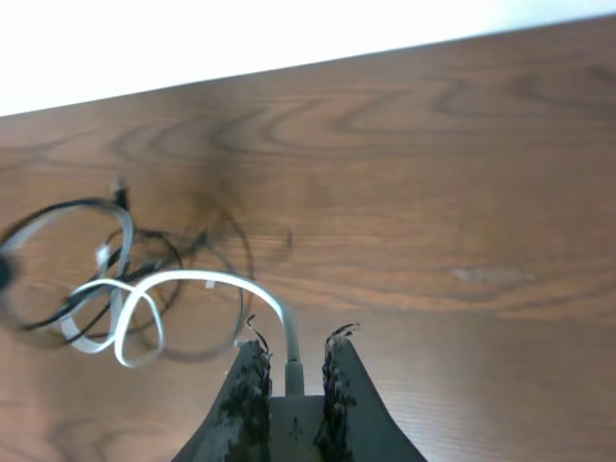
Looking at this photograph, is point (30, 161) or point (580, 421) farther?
point (30, 161)

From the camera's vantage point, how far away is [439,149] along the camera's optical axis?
1.708ft

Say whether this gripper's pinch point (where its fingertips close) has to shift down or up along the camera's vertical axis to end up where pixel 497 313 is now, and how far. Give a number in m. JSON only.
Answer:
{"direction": "down", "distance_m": 0.055}

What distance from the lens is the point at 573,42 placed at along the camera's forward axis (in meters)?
0.499

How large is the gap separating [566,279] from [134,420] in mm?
571

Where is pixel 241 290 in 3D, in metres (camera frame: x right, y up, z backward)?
(-0.090, -0.081, -0.563)

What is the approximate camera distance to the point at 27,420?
632 millimetres

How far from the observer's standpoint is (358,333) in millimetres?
501

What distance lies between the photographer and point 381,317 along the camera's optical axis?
496 mm

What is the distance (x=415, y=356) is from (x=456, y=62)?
37.0cm

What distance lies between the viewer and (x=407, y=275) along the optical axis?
0.498 m

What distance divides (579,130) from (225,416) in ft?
1.761

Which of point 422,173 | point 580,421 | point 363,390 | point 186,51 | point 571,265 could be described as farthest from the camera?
point 186,51

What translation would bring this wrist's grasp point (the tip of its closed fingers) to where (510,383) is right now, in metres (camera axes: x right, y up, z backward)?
(0.214, -0.123, -0.345)

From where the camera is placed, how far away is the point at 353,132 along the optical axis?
56.4cm

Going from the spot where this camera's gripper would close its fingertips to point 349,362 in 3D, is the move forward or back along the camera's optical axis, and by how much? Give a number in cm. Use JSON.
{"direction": "back", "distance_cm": 1.8}

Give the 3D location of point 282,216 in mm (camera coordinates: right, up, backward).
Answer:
(-35, 20, -569)

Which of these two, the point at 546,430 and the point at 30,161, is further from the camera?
the point at 30,161

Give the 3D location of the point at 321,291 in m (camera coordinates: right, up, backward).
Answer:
(0.016, -0.077, -0.527)

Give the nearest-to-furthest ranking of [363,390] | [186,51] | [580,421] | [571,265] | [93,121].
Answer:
[363,390], [580,421], [571,265], [186,51], [93,121]

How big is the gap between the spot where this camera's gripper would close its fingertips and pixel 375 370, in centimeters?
41.8

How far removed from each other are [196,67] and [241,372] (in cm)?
65.0

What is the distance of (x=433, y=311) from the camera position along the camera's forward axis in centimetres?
48.0

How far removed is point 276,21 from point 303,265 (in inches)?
12.42

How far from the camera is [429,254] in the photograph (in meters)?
0.496

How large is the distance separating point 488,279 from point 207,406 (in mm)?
383

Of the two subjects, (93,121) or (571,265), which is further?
(93,121)
